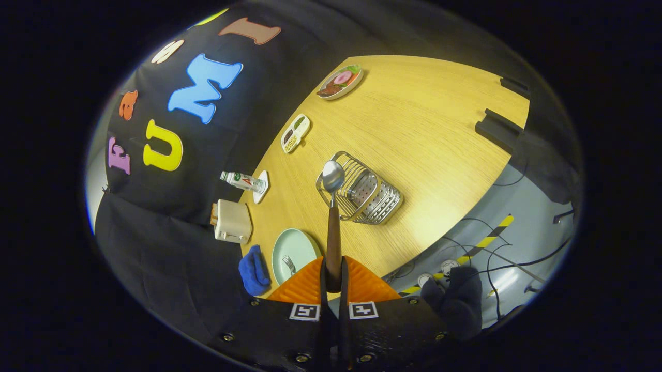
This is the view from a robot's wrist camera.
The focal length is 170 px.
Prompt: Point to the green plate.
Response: (291, 248)

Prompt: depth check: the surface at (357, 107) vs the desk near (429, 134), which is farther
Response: The surface at (357, 107).

